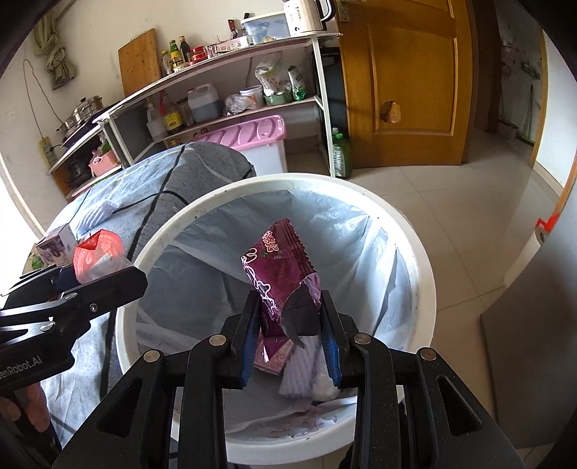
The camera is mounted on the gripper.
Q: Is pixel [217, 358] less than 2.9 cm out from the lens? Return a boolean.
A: false
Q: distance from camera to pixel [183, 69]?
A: 59.9 cm
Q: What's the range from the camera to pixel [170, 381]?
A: 6.0 cm
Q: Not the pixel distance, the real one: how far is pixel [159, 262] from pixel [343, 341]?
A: 18.5 cm
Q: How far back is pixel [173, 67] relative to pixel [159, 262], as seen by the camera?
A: 64.3 cm
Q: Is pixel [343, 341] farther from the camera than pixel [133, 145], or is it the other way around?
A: pixel [133, 145]
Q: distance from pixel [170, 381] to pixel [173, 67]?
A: 142.5 cm
